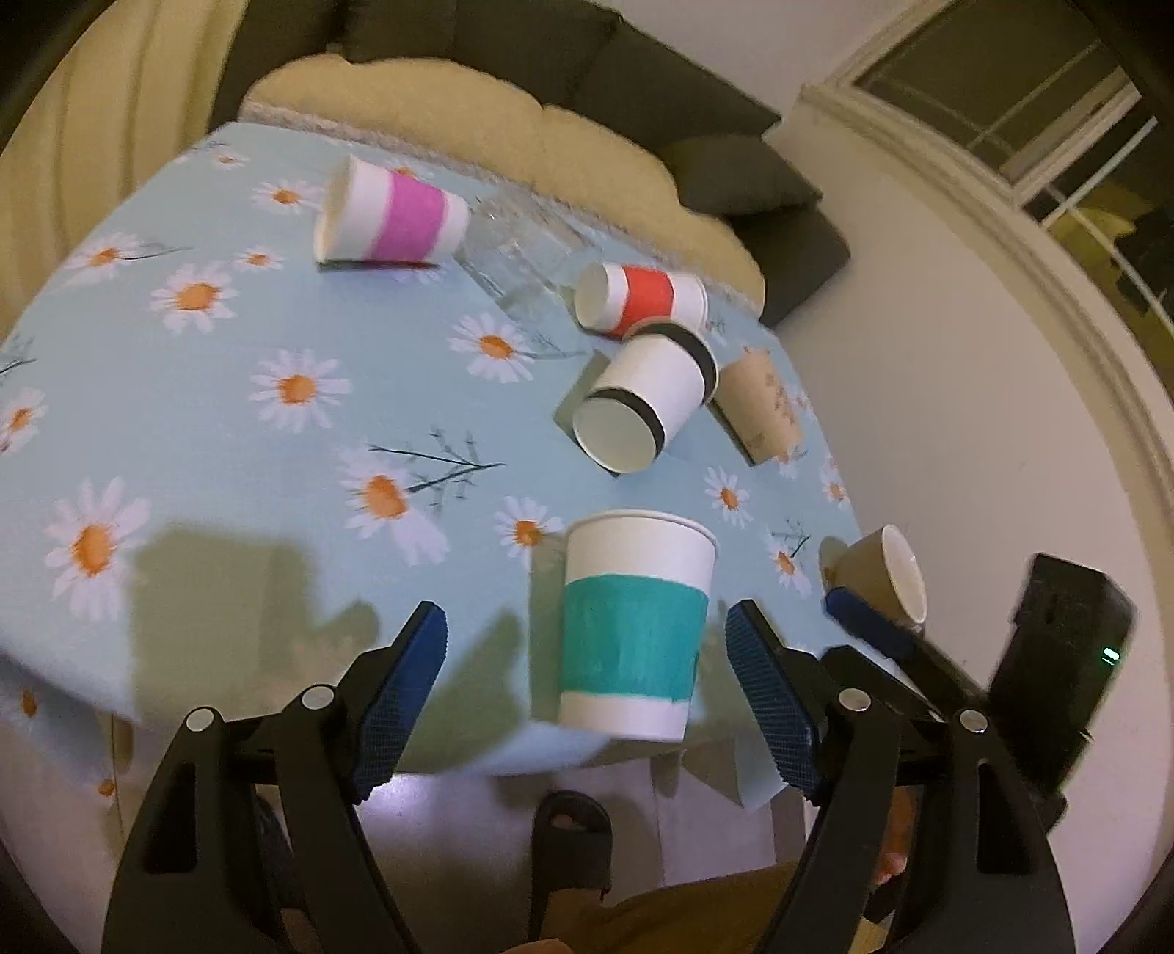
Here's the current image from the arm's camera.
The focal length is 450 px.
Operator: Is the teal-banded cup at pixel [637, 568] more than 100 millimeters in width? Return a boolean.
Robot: False
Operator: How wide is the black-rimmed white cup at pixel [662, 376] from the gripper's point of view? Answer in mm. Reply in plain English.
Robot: Width-wise, the black-rimmed white cup at pixel [662, 376] comes in at 57 millimeters.
